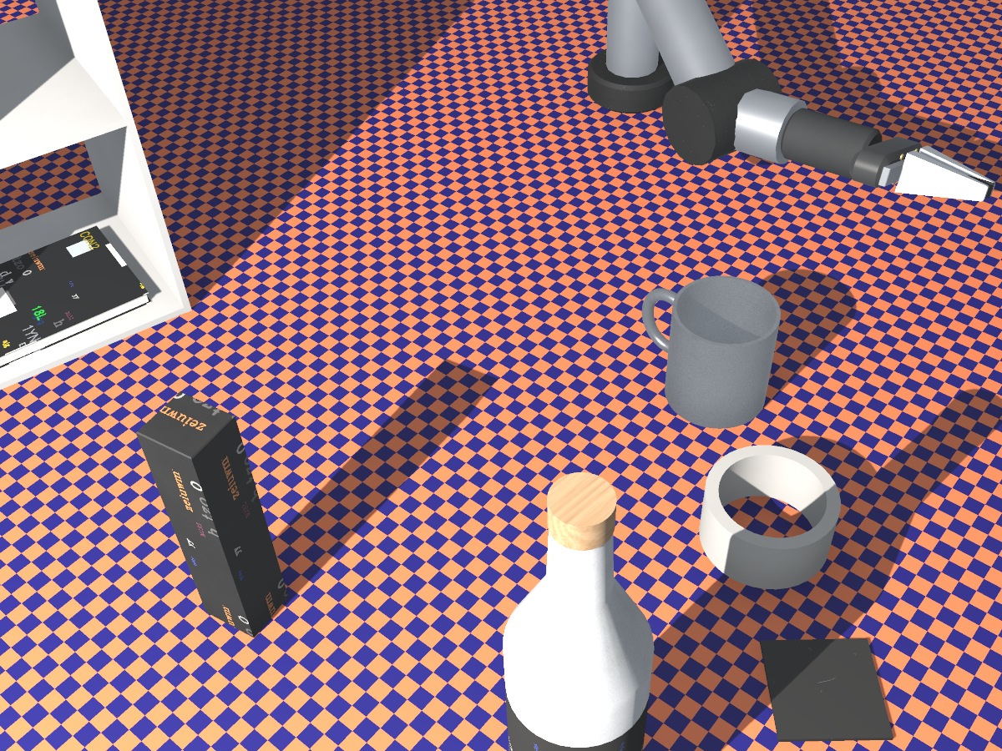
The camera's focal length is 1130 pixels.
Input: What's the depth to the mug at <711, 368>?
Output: 870 mm
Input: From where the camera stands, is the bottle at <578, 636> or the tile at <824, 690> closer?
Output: the bottle
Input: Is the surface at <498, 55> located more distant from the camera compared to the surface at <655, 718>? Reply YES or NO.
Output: YES
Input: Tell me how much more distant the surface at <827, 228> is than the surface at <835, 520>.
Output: 310 mm
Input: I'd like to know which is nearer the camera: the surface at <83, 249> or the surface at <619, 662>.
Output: the surface at <619, 662>
